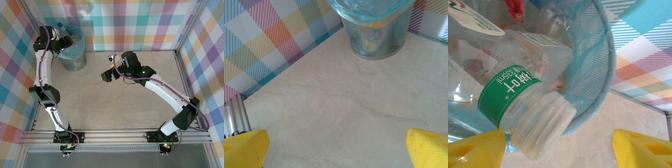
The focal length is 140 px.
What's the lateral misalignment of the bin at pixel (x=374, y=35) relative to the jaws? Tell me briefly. 4.8 inches to the right.
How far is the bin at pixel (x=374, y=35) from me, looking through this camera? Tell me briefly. About 16.7 inches.
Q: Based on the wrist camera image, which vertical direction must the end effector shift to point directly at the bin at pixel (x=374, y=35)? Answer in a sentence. Move the hand up.
